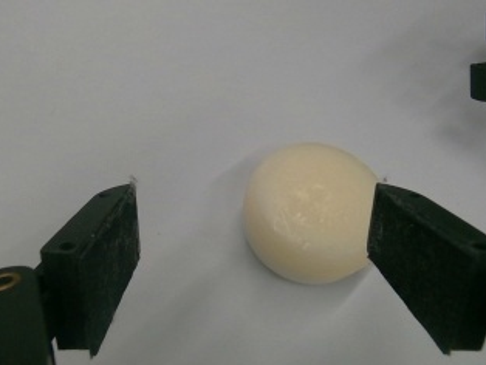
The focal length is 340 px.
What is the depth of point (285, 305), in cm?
15.6
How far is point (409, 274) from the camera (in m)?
0.082
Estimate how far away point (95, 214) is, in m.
0.082
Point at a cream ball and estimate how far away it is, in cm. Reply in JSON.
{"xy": [308, 201], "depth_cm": 14.5}
